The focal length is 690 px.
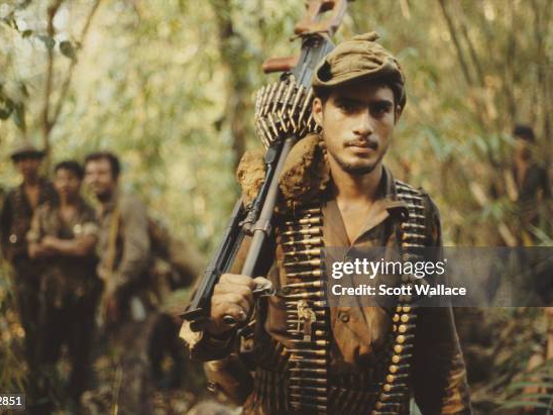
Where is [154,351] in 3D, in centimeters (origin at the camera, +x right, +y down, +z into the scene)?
(-122, 145, 686)

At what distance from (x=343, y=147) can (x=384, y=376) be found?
85cm

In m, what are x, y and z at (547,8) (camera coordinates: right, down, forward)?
(2.97, -2.18, 7.56)

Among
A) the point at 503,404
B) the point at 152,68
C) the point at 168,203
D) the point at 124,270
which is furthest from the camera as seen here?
the point at 168,203

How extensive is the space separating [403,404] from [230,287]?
0.87 metres

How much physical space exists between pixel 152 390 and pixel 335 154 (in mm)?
4492

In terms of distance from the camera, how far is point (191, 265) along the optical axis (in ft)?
20.2

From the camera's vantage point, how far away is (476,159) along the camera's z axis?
917cm

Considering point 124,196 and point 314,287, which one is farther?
point 124,196

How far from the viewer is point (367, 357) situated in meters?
2.42

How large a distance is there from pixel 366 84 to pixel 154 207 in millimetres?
8841

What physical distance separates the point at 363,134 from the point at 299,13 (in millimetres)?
3869

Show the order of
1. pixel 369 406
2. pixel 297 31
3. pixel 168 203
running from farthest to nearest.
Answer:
pixel 168 203 → pixel 297 31 → pixel 369 406

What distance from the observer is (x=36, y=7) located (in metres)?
4.16

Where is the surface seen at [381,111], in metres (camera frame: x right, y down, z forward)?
(0.38, -0.34, 2.46)

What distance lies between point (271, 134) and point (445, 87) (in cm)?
901

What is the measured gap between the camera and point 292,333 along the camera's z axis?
2.51 m

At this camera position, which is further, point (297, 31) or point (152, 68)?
point (152, 68)

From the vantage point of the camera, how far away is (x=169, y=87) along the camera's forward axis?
26.4 feet

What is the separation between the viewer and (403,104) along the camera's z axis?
262 centimetres

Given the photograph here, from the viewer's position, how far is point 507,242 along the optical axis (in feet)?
24.8

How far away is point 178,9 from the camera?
6761 mm

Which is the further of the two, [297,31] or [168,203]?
[168,203]
